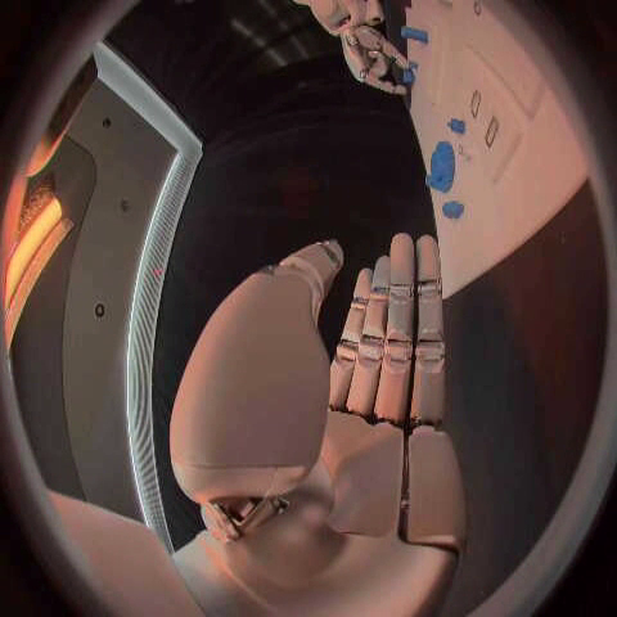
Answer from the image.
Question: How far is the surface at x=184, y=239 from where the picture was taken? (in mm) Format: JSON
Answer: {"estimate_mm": 1110}

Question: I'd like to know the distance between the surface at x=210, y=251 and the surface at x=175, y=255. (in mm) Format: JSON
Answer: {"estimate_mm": 484}

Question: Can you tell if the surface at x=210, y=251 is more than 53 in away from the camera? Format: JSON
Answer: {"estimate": false}

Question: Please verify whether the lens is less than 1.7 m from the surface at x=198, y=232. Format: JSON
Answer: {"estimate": true}

